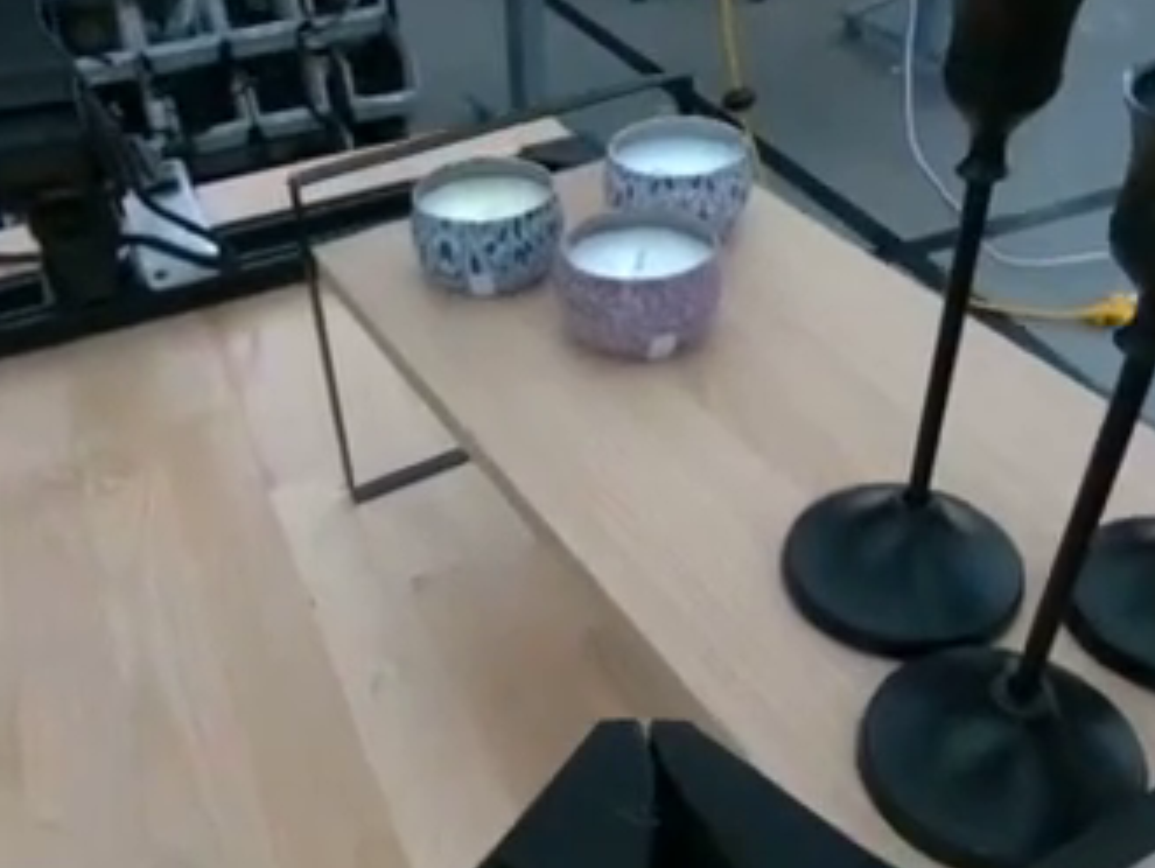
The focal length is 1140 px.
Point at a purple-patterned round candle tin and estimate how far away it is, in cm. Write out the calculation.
Pixel: (642, 271)
Opposite edges: (558, 285), (719, 285)
Apparent span = 719 - 558 = 161 px
Real span: about 5.9 cm
Distance = focal length * real span / apparent span = 1140 * 5.9 / 161 = 41.8 cm
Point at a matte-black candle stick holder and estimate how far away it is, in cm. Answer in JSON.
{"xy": [999, 754], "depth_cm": 27.2}
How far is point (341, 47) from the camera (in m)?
2.334
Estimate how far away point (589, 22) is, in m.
3.418
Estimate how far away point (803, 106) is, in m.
2.908
